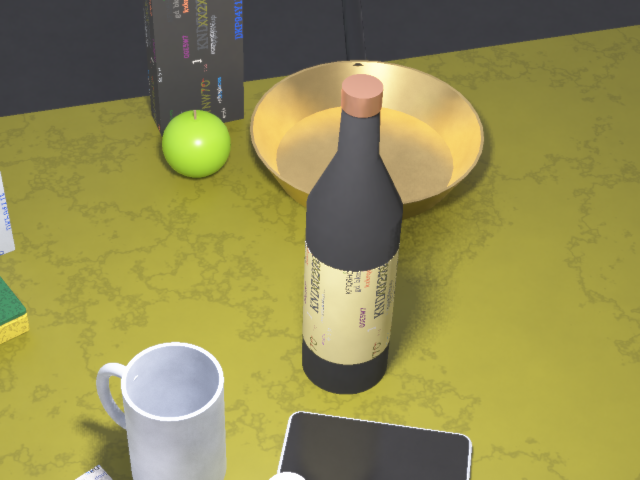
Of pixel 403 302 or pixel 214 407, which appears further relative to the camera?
pixel 403 302

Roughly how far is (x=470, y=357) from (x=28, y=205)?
466mm

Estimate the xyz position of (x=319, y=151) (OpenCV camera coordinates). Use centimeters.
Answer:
(-0.1, -9.3, 130.3)

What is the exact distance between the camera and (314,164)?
1287 millimetres

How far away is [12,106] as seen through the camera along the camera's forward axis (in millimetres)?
2605

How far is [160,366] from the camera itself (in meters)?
0.973

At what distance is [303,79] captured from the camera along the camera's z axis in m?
1.338

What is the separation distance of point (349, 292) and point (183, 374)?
147mm

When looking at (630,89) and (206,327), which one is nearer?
(206,327)

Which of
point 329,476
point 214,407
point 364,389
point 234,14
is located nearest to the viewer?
point 214,407

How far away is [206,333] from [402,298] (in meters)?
0.186

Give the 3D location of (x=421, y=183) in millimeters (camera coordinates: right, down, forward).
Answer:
(104, -58, 1270)

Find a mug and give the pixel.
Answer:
[170,394]

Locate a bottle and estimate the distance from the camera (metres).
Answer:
(351, 252), 0.952 metres

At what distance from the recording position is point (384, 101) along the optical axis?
1360 millimetres

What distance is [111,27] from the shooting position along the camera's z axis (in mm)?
2830

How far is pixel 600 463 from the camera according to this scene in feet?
3.360

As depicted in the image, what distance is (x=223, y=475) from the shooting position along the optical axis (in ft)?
3.275

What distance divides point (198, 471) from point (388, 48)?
6.431 feet
